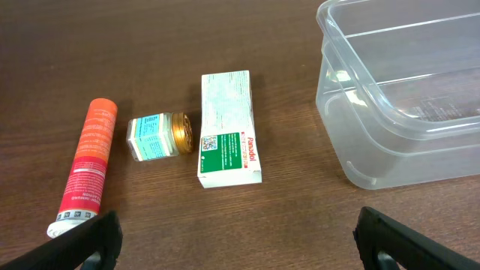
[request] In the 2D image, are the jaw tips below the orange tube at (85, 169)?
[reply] yes
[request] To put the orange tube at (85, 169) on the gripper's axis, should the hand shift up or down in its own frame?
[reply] down
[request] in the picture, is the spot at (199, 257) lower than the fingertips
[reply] yes
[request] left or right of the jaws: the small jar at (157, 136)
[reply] left
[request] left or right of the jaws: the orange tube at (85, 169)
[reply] left
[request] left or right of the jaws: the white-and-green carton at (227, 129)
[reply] left
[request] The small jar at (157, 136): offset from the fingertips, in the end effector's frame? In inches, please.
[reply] left: 2.9 inches, down: 0.9 inches, forward: 4.7 inches
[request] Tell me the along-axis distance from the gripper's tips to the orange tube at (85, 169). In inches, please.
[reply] 4.1 inches
